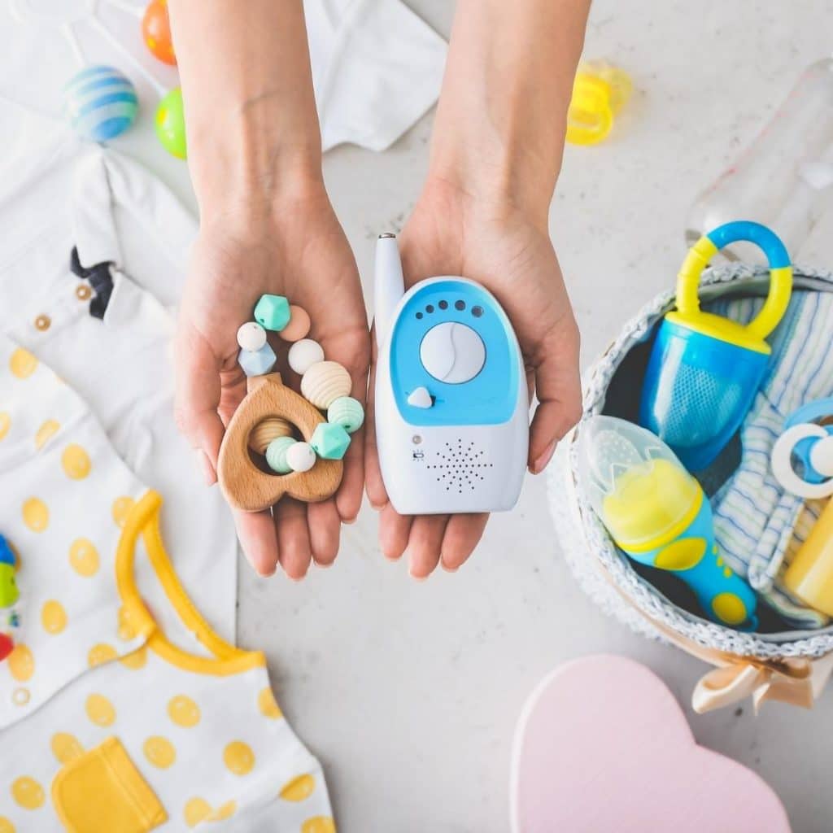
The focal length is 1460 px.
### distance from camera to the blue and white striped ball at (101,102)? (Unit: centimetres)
96.3

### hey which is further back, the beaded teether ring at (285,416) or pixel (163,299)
pixel (163,299)

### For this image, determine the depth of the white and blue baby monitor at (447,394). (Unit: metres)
0.713

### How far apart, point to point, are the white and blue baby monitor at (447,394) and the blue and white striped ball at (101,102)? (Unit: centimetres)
38.8

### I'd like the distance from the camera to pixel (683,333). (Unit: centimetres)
78.5

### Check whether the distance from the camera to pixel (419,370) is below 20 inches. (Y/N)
N

